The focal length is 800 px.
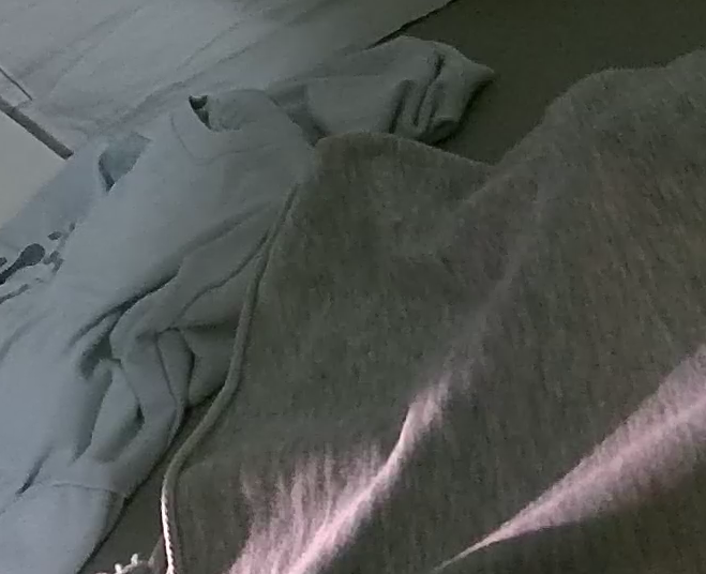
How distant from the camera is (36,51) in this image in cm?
51.0

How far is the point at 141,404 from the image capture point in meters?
0.255

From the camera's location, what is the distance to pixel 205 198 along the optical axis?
1.001 feet

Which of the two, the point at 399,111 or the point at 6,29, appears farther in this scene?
the point at 6,29

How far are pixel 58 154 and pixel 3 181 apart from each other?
49mm

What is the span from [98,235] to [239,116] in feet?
0.281

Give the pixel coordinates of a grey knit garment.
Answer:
(589,368)

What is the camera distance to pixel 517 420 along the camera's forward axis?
158mm

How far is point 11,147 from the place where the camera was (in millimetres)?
511

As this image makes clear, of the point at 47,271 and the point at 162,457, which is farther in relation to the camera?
the point at 47,271

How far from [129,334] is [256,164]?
0.089m

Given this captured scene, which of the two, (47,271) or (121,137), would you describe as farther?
(121,137)

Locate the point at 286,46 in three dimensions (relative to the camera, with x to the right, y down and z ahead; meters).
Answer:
(-0.036, -0.158, 0.505)

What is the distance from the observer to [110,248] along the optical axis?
31.6cm

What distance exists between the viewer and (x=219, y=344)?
10.19 inches

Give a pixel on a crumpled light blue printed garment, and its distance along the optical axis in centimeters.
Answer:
[53,346], 27.5 centimeters

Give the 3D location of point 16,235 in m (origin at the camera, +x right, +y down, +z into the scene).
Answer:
(-0.205, -0.038, 0.463)

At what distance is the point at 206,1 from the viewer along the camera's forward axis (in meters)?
0.486

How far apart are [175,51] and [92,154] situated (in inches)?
3.55
